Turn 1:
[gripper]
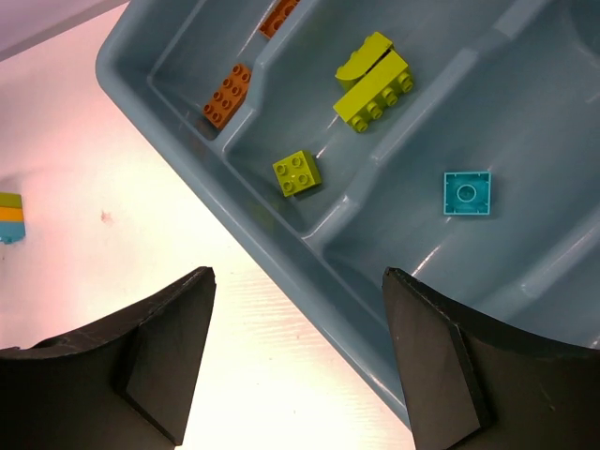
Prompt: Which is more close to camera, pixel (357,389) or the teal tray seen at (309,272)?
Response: The teal tray seen at (309,272), I think.

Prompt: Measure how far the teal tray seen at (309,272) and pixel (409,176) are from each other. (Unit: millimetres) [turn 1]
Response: 104 millimetres

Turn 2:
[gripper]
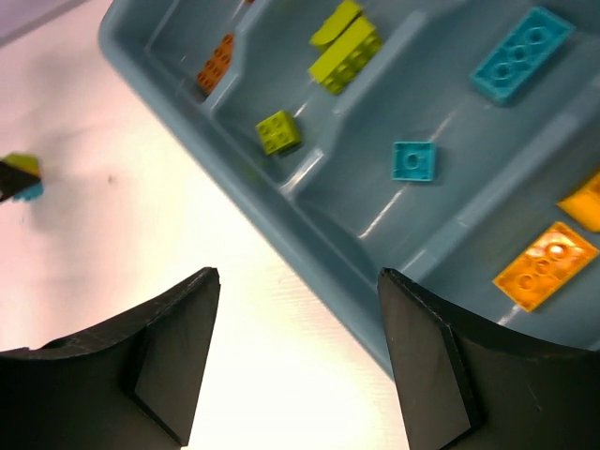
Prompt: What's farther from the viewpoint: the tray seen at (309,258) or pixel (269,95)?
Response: Pixel (269,95) is the more distant one.

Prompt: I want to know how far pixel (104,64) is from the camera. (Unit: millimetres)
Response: Close to 491 millimetres.

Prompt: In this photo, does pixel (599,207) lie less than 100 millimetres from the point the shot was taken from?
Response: no

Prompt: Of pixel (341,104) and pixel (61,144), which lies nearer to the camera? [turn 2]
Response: I'd say pixel (341,104).

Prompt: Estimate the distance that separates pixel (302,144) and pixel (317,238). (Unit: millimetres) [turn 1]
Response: The distance is about 100 millimetres.

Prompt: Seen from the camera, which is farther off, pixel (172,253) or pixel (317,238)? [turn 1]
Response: Pixel (172,253), by depth.

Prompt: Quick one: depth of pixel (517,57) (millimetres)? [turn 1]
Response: 254 millimetres, roughly.

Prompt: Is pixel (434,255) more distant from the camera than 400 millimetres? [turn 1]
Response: no

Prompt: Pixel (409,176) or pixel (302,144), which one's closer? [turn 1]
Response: Pixel (409,176) is the nearer one.

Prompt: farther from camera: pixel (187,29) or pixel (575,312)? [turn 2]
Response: Pixel (187,29) is further away.

